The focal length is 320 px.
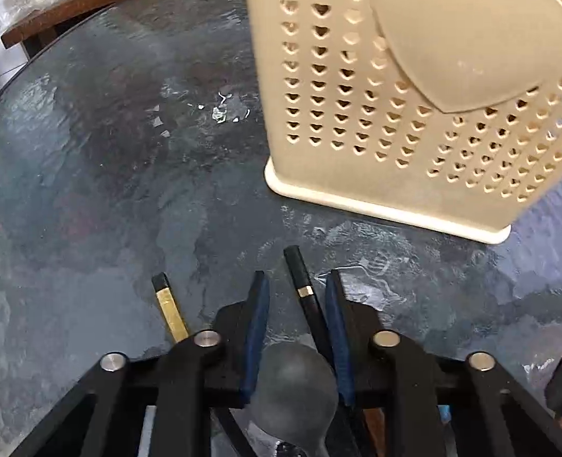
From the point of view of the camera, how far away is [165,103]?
0.198 m

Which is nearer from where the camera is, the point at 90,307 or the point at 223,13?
the point at 90,307

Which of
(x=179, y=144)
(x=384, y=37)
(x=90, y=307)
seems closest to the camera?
(x=384, y=37)

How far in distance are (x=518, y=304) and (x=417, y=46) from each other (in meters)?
0.133

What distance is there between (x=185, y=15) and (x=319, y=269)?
308mm

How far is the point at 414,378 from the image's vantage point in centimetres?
6.4

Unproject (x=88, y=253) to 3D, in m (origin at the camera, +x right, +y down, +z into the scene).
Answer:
(-0.102, 0.016, 0.145)

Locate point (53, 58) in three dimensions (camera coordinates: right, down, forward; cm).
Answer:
(-27.4, -18.8, 25.9)

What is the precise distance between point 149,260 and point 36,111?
212 mm

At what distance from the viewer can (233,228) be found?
0.494 ft

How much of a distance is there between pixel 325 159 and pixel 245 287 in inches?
2.55

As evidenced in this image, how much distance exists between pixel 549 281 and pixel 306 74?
0.542 ft

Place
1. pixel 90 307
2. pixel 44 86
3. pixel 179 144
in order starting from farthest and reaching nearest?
pixel 44 86
pixel 179 144
pixel 90 307

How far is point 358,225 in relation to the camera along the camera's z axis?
0.149m

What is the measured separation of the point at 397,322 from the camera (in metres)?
0.125

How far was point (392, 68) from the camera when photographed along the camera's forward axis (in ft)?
0.259

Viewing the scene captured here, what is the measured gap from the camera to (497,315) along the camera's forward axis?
0.400 ft

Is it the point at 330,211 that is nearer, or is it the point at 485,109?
the point at 485,109

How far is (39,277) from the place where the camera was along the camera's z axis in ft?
0.454

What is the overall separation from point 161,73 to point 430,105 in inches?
8.36

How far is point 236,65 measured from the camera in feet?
0.711

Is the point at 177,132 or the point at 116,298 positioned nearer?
the point at 116,298

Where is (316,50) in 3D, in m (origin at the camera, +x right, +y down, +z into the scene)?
(0.010, -0.053, 0.083)
